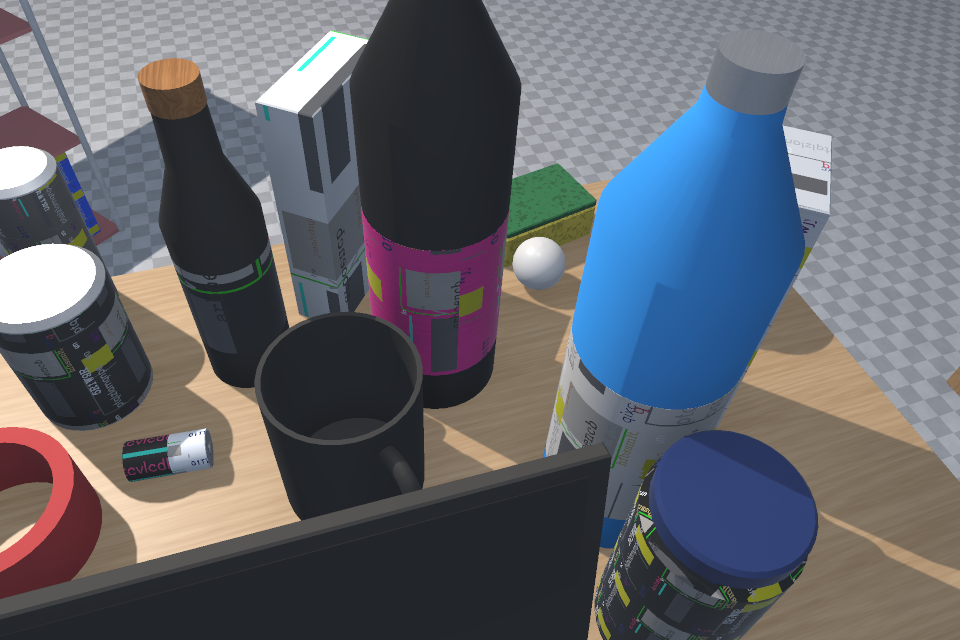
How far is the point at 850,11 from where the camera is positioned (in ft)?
8.54

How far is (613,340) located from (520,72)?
2.05 m

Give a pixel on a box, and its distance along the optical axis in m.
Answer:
(318,175), 0.456 m

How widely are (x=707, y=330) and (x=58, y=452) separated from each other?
0.37 metres

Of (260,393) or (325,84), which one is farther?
(325,84)

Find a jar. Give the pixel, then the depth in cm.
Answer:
[707, 542], 30.6 cm

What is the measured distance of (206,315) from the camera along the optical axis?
1.541 feet

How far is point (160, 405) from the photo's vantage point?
0.51 metres

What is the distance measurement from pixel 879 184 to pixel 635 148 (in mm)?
648

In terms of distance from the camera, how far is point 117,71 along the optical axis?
6.985 ft

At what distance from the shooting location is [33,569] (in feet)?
1.32

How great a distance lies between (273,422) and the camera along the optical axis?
379mm

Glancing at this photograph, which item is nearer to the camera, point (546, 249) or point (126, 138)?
point (546, 249)

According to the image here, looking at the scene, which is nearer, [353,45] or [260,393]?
[260,393]

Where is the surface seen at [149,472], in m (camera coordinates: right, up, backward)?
(-0.208, -0.096, -0.462)

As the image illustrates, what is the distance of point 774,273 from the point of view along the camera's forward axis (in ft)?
0.94

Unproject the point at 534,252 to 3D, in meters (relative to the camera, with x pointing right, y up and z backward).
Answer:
(0.043, 0.053, -0.575)

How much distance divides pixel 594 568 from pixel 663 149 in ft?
0.60

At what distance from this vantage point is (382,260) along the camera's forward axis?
42.8 cm
